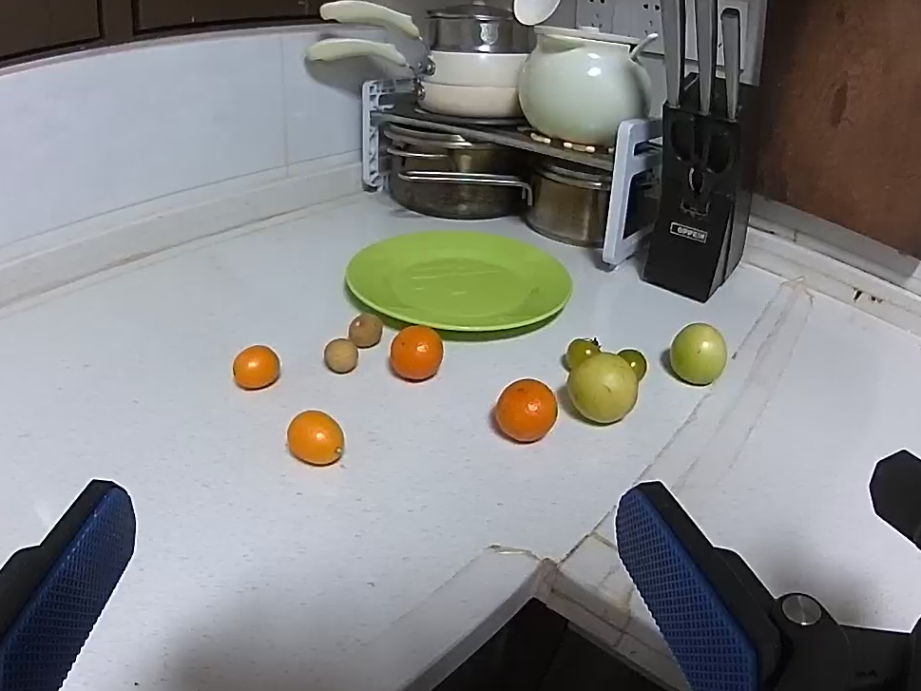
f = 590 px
(1) If you kept only the pixel columns with index below width / 2, would the black knife block located at (696,246) still be visible?
Solution: no
(2) Turning the picture a quarter turn clockwise, is the rounder green fruit located at (696,357) then below or above the orange located at (527,405)?
Solution: below
(3) If a laser pointer held at the rounder green fruit located at (696,357) put its dot on the orange located at (527,405), in which direction across the image was it shining, left or right?
Solution: left
(4) Does the black knife block located at (696,246) appear somewhere other than right of the photo's centre?
Solution: no
